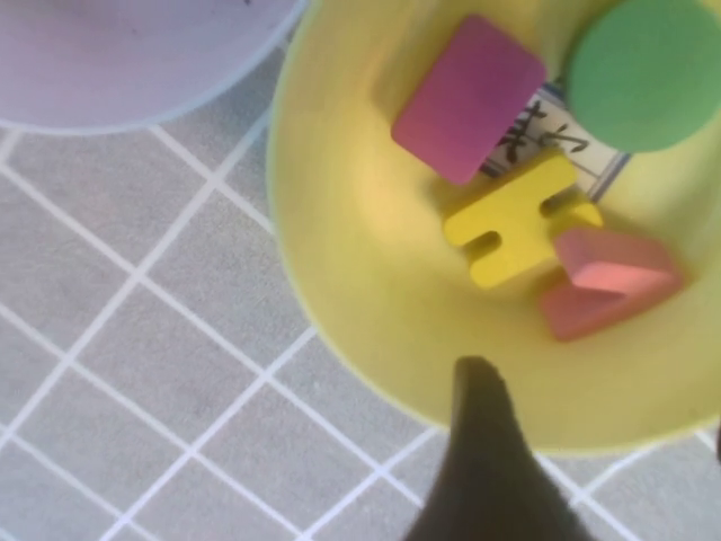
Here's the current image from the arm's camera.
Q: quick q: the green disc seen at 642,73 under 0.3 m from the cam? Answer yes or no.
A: Yes
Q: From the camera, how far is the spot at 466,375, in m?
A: The camera is 0.108 m from the spot at 466,375.
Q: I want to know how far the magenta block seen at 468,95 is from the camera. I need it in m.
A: About 0.157 m from the camera.
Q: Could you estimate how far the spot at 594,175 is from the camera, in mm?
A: It's 171 mm away.
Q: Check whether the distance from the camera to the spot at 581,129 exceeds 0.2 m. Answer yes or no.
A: No
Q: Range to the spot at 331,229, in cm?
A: The depth is 16.2 cm.
